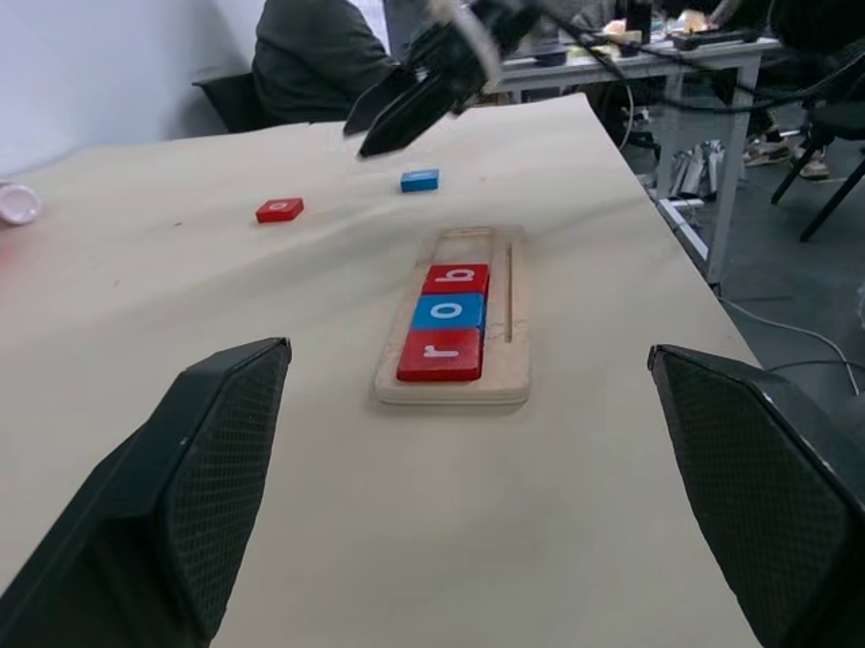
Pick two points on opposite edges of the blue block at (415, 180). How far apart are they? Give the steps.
True size ≈ 3.0 cm
Edges: (400, 182), (439, 179)
Size in the image = sqrt((439 - 400)^2 + (182 - 179)^2) = 39 px
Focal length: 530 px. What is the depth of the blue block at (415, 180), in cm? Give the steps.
Depth = focal length * true size / size in the image = 530 * 3.0 / 39 = 40.8 cm
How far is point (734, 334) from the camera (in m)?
0.208
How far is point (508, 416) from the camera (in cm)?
18.4
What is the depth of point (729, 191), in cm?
137.5
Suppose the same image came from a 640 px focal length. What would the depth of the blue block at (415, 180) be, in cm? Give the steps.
Depth = focal length * true size / size in the image = 640 * 3.0 / 39 = 49.2 cm
